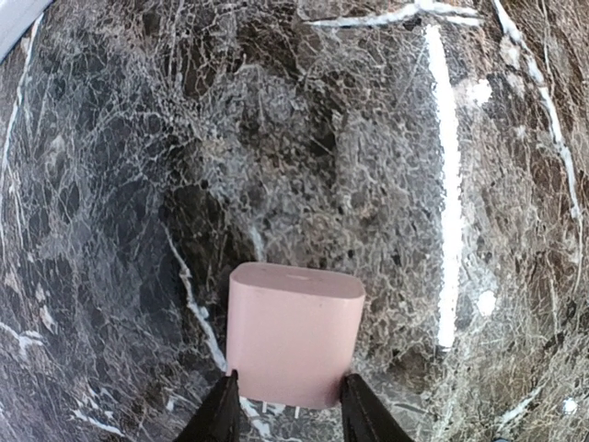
Q: How long would a straight line from the surface at (465, 251) to the pink cube plug @ (294, 336) be (centimeters)?
A: 7.1 cm
Q: Estimate the distance that separates the surface at (360, 216) and the surface at (475, 368). (in centimeters)
A: 8.8 cm
Q: Which of these is closer to the viewer: the surface at (475, 368) or the pink cube plug @ (294, 336)?
A: the pink cube plug @ (294, 336)
Q: Report the depth value at the surface at (365, 43). (in centimeters)
A: 10.2 cm
Q: Quick one: depth of the surface at (203, 174) (centimeters)?
A: 11.4 cm
